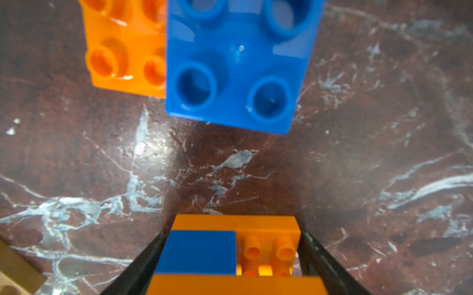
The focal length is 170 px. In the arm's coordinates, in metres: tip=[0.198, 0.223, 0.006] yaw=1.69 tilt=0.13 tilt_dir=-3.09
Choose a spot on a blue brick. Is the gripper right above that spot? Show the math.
Blue brick: pixel (197, 252)
Going straight down, the gripper lands at: (233, 239)
Gap right in the picture ≈ -0.015 m
Gap up in the picture ≈ 0.017 m, after correcting for the viewing angle (in raw pixels, the point is below the landing spot)
Picture right, in the arm's axes = (cos(yaw), sin(yaw)) = (cos(1.69), sin(1.69)) = (-0.119, 0.993)
Picture up, in the arm's axes = (-sin(yaw), cos(yaw)) = (-0.993, -0.119)
Move = gap right × picture right + gap up × picture up = -0.015 × (-0.119, 0.993) + 0.017 × (-0.993, -0.119) = (-0.015, -0.017) m
New position = tip + move = (0.198, 0.223) + (-0.015, -0.017) = (0.183, 0.206) m
Distance to move = √((-0.015)² + (-0.017)²) = 0.023 m
Lined up (within 0.02 m)? 0.023 ≥ 0.02, so no
